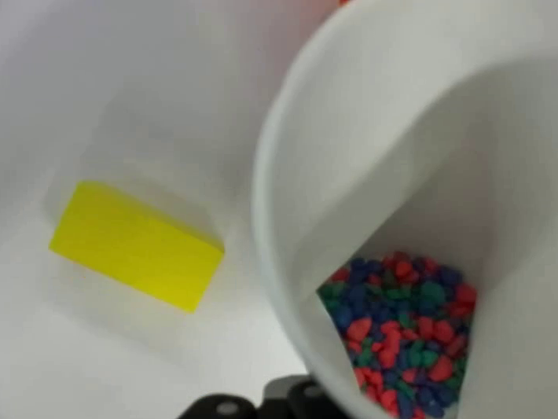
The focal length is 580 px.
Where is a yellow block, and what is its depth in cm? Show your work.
Location: (119, 237)
Opposite edges: (64, 211), (211, 277)
Apparent size = √((211 - 64)² + (277 - 211)²) = 161 px
True size ≈ 5.8 cm
Distance = focal length · true size / apparent size = 580 · 5.8 / 161 = 20.9 cm
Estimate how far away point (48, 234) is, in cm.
23.7
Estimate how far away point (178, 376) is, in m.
0.257
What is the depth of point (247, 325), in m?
0.257
